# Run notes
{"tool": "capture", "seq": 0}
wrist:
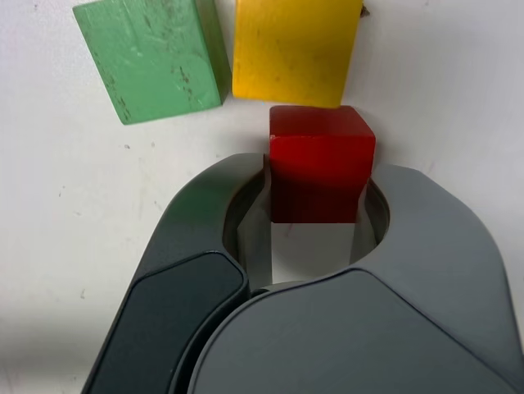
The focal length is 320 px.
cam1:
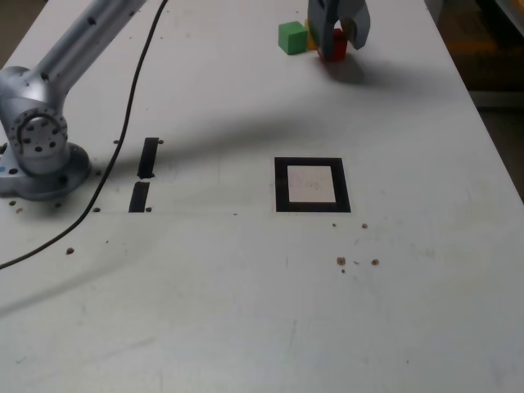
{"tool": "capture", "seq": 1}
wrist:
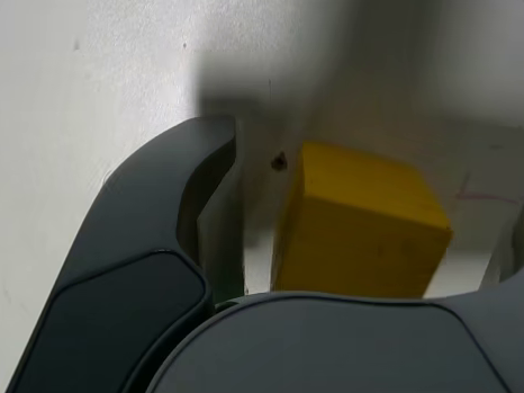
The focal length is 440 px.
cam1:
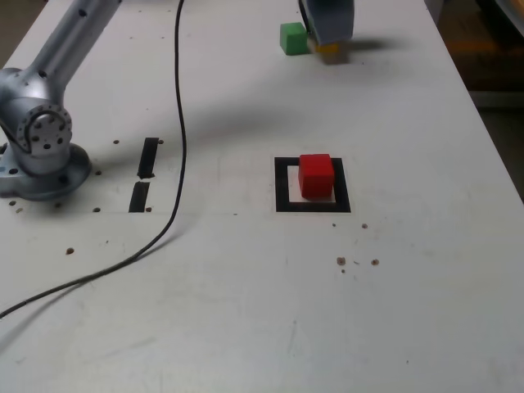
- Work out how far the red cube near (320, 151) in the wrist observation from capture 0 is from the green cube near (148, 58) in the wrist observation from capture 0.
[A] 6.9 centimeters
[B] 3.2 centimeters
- A
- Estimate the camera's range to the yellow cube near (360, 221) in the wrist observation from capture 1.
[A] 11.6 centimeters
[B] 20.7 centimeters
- A
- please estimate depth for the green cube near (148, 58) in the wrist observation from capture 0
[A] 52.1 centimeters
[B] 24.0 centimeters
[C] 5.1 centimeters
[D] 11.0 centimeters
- D
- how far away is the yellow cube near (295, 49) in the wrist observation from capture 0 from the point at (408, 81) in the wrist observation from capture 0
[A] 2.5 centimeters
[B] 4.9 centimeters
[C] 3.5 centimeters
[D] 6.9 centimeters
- D
